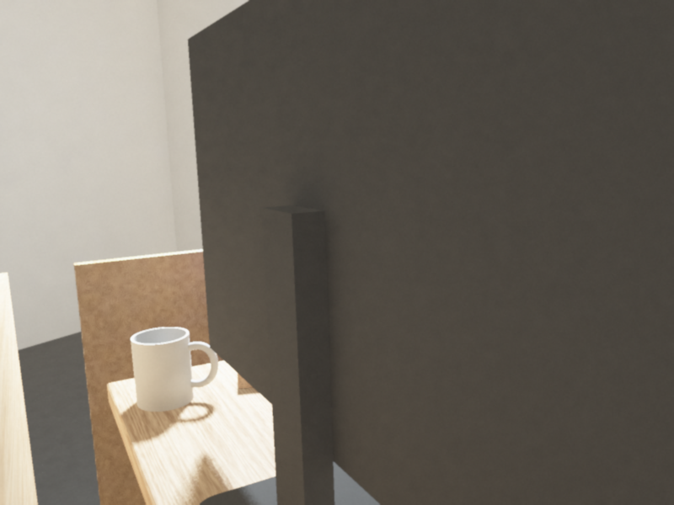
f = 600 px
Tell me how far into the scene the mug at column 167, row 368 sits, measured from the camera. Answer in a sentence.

The z-distance from the camera to the mug at column 167, row 368 is 75.6 cm.

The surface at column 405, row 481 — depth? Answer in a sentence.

Relative to the camera, the surface at column 405, row 481 sits at a depth of 36.7 cm.

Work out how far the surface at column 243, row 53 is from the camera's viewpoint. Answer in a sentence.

The range from the camera to the surface at column 243, row 53 is 52.1 cm.

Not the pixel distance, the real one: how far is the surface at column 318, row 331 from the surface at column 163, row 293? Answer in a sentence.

The Euclidean distance from the surface at column 318, row 331 to the surface at column 163, row 293 measures 78.6 cm.

